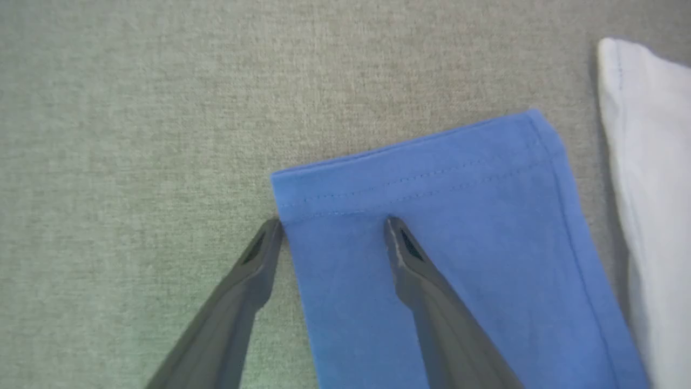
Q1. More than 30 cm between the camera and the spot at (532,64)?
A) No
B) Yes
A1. A

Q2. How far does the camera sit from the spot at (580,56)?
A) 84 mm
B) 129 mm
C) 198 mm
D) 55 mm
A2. B

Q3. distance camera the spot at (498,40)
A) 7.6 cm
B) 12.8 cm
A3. B

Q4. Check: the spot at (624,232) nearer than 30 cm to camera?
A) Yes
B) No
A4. A

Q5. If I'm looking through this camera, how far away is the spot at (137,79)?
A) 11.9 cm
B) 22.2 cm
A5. A

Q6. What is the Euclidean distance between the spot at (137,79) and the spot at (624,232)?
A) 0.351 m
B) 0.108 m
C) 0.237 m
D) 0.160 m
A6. C

